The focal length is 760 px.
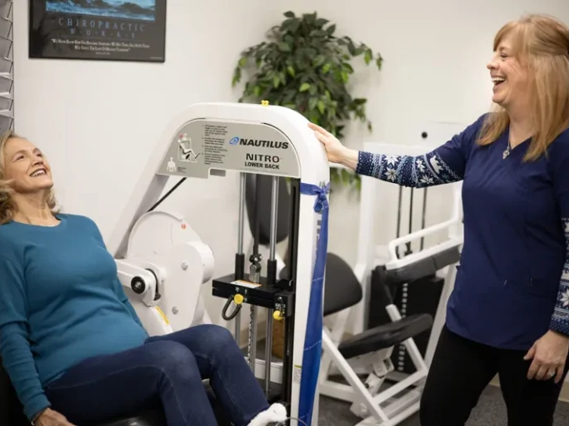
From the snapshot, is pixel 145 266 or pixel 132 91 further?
pixel 132 91

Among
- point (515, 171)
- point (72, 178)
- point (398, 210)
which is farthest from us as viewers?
point (398, 210)

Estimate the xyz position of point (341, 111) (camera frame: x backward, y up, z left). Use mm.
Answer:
(-3888, 525, -296)

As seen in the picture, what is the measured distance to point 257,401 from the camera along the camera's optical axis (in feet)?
6.81

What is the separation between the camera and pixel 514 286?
1.82m

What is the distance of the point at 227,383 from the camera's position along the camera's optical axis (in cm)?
209

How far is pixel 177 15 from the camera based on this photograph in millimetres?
3327

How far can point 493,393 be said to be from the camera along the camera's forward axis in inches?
138

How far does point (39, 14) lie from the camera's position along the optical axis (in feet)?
8.81

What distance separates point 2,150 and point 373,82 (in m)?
2.23

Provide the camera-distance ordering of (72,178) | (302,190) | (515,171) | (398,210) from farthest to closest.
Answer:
(398,210) > (72,178) > (302,190) > (515,171)

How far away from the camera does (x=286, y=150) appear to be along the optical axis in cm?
217

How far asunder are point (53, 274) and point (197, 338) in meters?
0.44

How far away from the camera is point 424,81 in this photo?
149 inches

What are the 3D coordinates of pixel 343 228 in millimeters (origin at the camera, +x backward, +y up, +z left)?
(-4126, -84, -323)

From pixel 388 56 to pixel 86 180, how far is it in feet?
5.61

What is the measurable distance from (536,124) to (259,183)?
978 millimetres

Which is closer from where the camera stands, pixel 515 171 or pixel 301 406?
pixel 515 171

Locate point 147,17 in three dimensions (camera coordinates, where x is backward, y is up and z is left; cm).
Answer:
(-314, 81, 57)

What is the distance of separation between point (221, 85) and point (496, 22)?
4.40ft

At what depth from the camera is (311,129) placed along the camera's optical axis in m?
2.21

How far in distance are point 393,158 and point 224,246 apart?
1778mm
